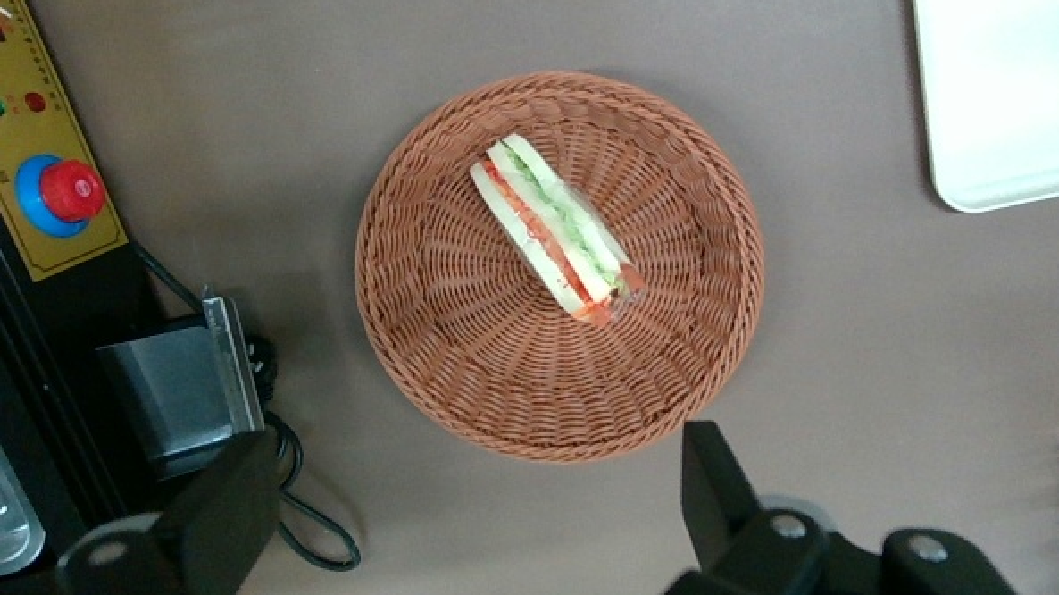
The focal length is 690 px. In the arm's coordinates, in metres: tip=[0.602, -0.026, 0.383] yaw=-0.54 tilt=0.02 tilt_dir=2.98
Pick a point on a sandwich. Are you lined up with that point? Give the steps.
Sandwich: pixel (554, 227)
Going straight down, the gripper lands at: (564, 203)
Gap right in the picture: about -0.007 m
Gap up in the picture: about -0.014 m
Picture right, in the arm's axes = (cos(yaw), sin(yaw)) = (cos(-0.54), sin(-0.54)) = (0.858, -0.514)
Picture up, in the arm's axes = (-sin(yaw), cos(yaw)) = (0.514, 0.858)
Move = gap right * picture right + gap up * picture up = -0.007 * (0.858, -0.514) + (-0.014) * (0.514, 0.858) = (-0.013, -0.008) m
New position = tip + move = (0.602, -0.026) + (-0.013, -0.008) = (0.589, -0.034) m
Length of the move = sqrt((-0.013)^2 + (-0.008)^2) = 0.015 m
Lined up (within 0.02 m)? 0.015 < 0.02, so yes
